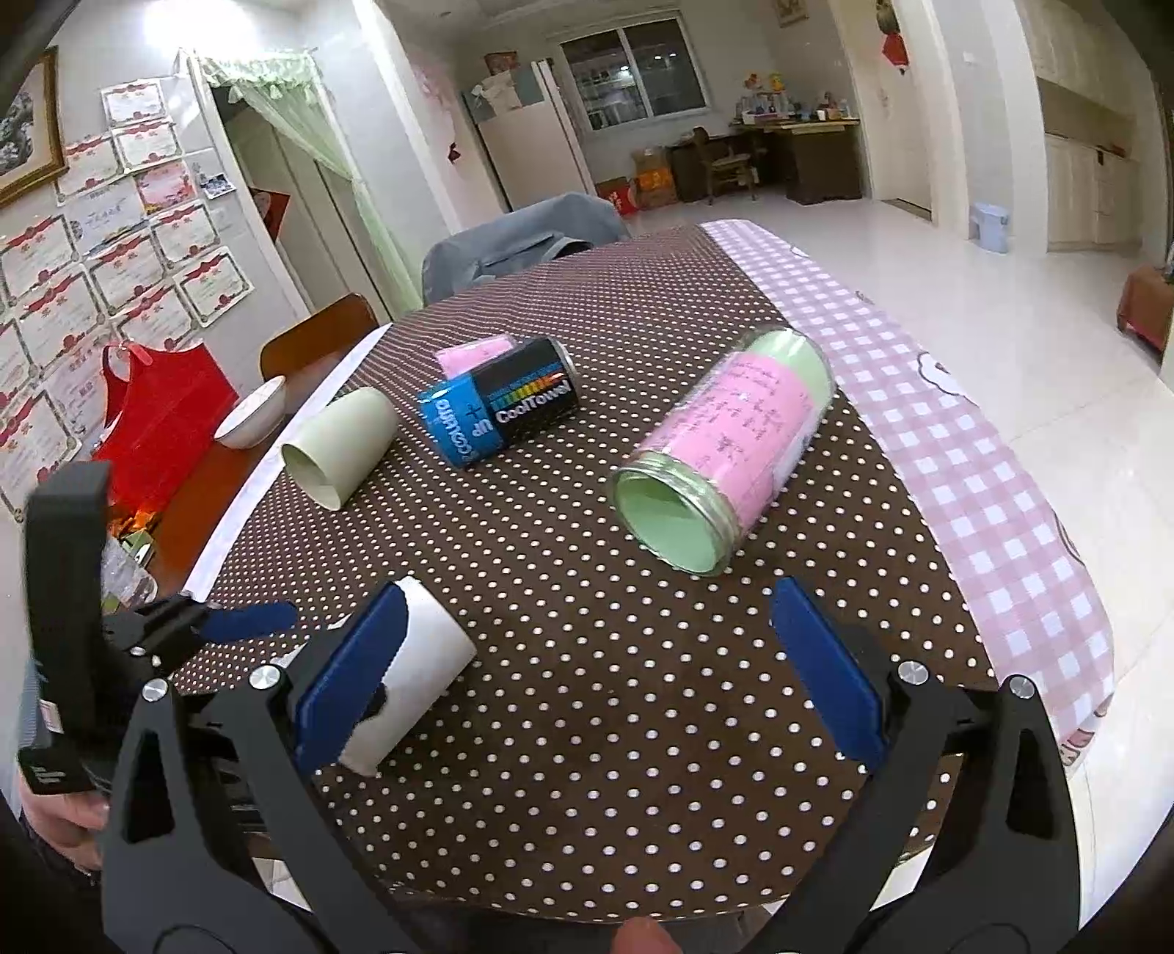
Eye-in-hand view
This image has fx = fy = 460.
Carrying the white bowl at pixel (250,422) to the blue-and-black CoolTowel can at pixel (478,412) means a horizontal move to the right in the frame.
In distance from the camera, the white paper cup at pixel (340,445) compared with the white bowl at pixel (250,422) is closer.
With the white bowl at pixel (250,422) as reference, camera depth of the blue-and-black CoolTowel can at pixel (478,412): closer.
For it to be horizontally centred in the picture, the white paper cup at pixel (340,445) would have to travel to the right.
